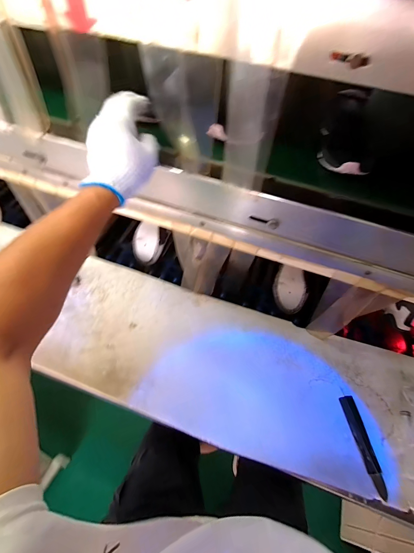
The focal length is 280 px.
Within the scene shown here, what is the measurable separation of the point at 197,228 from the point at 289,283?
32.2 cm

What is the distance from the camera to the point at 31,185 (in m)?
0.63

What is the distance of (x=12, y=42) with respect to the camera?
15.93 inches

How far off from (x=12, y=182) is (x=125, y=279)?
0.34 metres

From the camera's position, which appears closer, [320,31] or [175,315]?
[320,31]

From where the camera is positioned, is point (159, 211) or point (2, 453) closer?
point (2, 453)

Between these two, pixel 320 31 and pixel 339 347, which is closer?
pixel 320 31

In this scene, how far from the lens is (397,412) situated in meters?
0.56

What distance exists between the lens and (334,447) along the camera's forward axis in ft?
1.74

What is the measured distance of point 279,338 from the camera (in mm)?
643

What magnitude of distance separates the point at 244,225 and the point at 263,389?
34.2 centimetres

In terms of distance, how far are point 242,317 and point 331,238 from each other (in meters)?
0.27

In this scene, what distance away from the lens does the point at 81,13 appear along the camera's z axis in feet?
1.38

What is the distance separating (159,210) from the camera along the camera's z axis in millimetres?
542

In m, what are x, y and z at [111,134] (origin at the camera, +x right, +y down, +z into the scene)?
(-0.131, -0.194, 0.380)

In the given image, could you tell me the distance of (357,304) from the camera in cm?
53.6

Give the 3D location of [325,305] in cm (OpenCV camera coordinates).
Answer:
(25.2, 6.2, 58.8)

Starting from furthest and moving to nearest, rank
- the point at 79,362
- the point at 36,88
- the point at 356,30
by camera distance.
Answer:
the point at 79,362
the point at 36,88
the point at 356,30

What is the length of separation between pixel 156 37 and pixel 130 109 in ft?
0.43

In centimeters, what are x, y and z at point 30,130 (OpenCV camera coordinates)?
(-31.5, -26.1, 49.6)

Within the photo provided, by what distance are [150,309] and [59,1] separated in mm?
564

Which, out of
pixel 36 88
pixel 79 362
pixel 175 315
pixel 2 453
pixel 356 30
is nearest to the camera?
pixel 2 453

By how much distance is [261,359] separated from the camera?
2.010 feet
